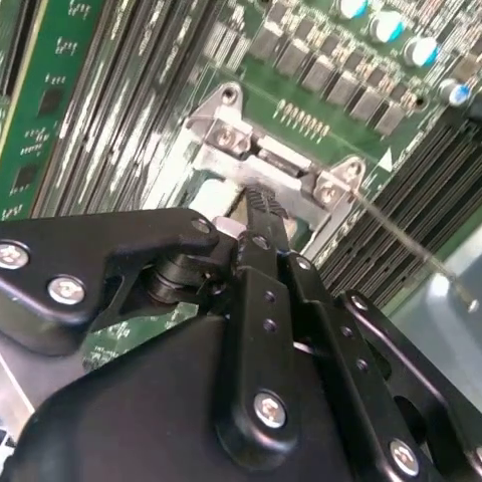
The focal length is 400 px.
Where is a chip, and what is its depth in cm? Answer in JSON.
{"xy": [53, 95], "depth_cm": 13.0}
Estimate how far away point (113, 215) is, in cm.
9.6
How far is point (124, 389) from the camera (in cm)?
6.1
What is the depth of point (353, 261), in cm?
17.9
